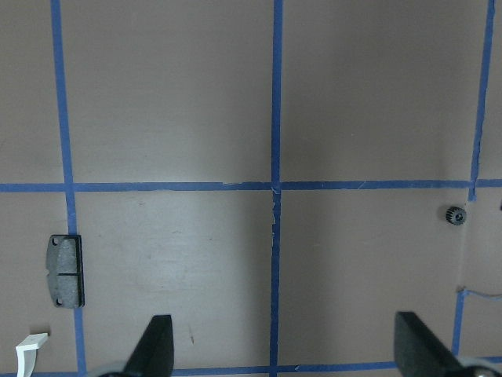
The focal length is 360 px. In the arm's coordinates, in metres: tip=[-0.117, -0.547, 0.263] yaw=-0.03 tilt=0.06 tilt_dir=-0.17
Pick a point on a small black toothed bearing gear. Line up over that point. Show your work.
Small black toothed bearing gear: pixel (456, 215)
Going straight down, the gripper lands at: (251, 210)
Error right in the picture ≈ 0.251 m
Error up in the picture ≈ -0.013 m
Picture right, in the arm's axes = (cos(yaw), sin(yaw)) = (cos(-0.03), sin(-0.03)) = (1.000, -0.030)
Picture up, in the arm's axes = (-sin(yaw), cos(yaw)) = (0.030, 1.000)
Move = error right × picture right + error up × picture up = 0.251 × (1.000, -0.030) + (-0.013) × (0.030, 1.000) = (0.251, -0.021) m
Goal = tip + move = (-0.117, -0.547) + (0.251, -0.021) = (0.134, -0.568) m
Distance to move = √(0.251² + (-0.021)²) = 0.252 m
Lined up before the move (within 0.02 m)? 0.252 ≥ 0.02, so no
